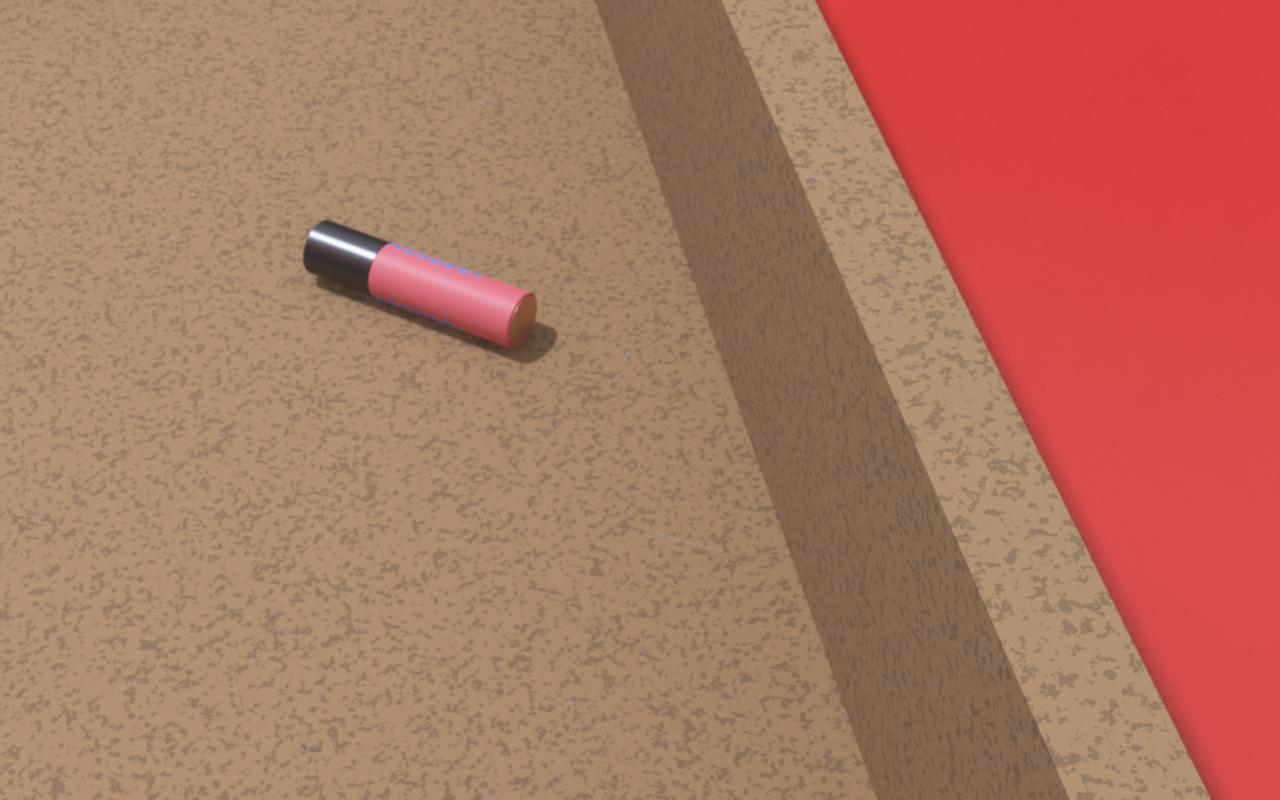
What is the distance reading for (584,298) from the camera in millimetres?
346

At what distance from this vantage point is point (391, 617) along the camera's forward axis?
29.5 cm

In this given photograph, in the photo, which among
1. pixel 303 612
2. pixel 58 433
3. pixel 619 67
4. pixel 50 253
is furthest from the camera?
pixel 619 67

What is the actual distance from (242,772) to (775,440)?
0.315 ft

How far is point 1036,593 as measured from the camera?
206 millimetres

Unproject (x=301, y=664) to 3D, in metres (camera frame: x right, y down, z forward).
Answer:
(-0.052, 0.041, 0.289)

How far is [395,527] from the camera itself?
308 millimetres

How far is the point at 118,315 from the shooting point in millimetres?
344

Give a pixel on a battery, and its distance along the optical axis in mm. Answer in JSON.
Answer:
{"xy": [420, 283], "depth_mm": 335}

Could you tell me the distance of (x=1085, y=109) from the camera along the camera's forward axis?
15.24 inches

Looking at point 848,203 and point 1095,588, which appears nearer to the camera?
point 1095,588

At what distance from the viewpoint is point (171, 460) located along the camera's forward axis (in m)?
0.319

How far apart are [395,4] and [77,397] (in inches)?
4.99

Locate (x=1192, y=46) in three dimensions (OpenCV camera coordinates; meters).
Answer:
(0.117, -0.075, 0.402)

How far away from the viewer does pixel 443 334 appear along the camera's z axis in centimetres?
34.0

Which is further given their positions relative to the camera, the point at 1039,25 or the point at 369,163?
the point at 1039,25

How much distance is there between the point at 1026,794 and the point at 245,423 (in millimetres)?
169
